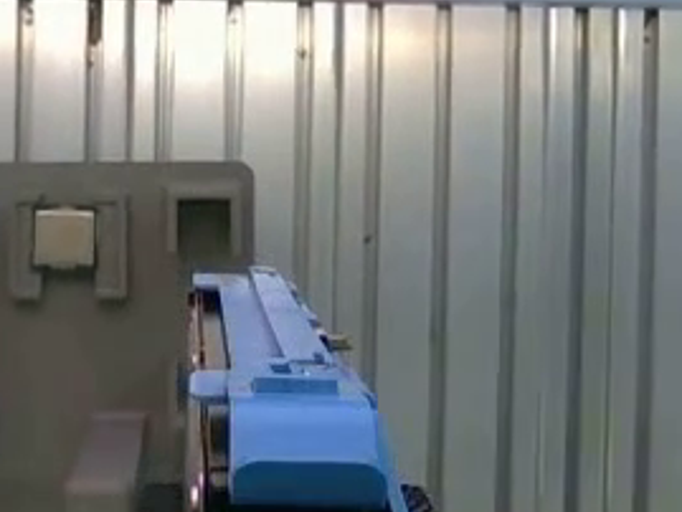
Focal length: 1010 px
Q1. Checking: how far is the disk near (295, 498) from the grey fixture plate near (64, 305)?
A1. 46.2 centimeters

Q2. How much deeper does point (591, 231) sit in the image than the disk near (295, 498)?
A2. 48.0 centimeters

Q3. From the viewpoint of this shot, is the grey fixture plate near (64, 305) under 34 centimeters away?
A3. nope

Q4. Please compute the straight-line distance between point (591, 231) and point (429, 470).
A4. 16.5 centimeters

